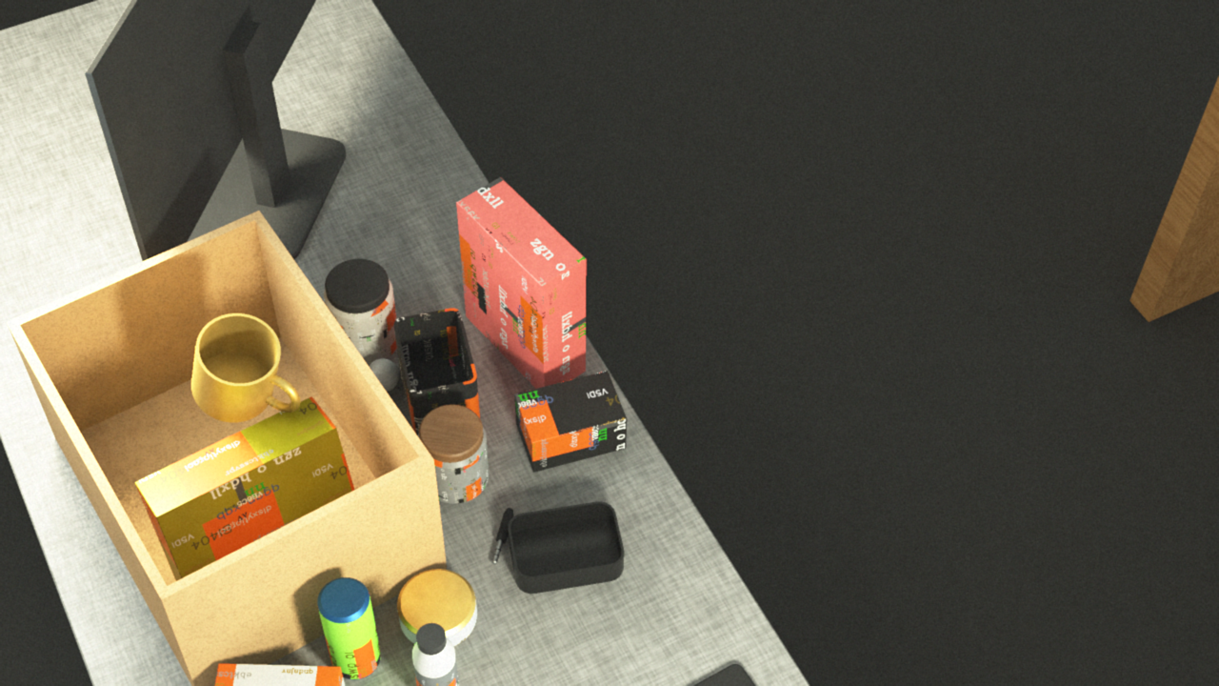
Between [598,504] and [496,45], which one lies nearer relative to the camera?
[598,504]

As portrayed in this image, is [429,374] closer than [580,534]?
No

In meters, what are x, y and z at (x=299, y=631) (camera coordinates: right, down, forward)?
(-0.331, 0.308, 1.888)

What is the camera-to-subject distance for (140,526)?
199.9 cm

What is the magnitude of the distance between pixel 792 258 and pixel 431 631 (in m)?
1.80

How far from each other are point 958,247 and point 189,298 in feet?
6.12

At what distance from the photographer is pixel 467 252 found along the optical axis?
81.70 inches

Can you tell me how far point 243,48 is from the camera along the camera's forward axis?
2.07 meters

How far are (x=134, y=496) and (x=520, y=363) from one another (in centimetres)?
47.3

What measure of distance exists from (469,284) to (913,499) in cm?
126.6

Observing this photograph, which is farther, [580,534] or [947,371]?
[947,371]

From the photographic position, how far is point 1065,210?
3.53 m

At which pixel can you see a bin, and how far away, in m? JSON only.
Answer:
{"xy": [435, 363], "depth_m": 2.143}

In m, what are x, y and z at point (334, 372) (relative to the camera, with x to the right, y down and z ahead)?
(-0.308, 0.033, 1.979)

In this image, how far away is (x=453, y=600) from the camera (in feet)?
6.27

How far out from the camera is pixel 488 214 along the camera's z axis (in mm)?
2010

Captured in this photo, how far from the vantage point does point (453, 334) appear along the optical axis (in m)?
2.12

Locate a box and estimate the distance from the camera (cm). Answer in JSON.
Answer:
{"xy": [523, 285], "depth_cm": 199.0}

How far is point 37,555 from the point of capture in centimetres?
302.3
